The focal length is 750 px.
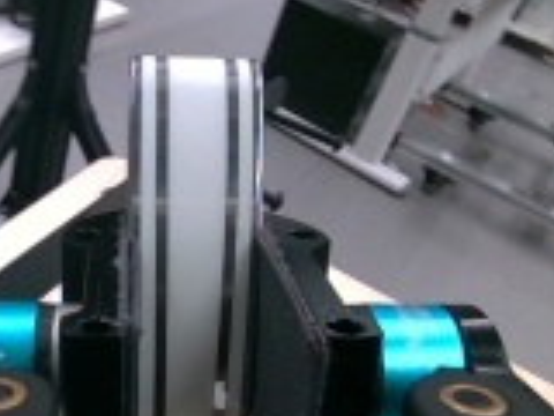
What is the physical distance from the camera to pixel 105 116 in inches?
77.58

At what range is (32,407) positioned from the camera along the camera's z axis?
64 mm

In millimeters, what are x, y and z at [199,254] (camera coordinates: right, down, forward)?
(-10, 6, 92)

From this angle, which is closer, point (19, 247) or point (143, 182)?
point (143, 182)

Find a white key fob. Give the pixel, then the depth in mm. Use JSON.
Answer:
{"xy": [192, 348], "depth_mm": 91}

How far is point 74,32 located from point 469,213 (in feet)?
4.063

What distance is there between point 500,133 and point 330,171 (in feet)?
2.602

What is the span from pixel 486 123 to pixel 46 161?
168.3 centimetres

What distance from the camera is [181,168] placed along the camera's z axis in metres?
0.092

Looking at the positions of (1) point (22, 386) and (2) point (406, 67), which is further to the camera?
(2) point (406, 67)

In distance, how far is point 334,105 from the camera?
2.145 metres

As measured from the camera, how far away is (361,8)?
7.089 ft

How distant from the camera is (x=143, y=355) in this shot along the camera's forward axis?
9.0 centimetres

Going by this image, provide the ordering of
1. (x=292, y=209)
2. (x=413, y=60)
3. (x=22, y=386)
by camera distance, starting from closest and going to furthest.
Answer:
(x=22, y=386)
(x=292, y=209)
(x=413, y=60)

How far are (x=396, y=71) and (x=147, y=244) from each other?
1989mm

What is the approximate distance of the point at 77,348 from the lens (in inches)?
2.98

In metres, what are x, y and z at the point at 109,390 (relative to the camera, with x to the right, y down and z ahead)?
(-0.018, 0.019, 0.077)

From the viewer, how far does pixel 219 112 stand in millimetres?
93
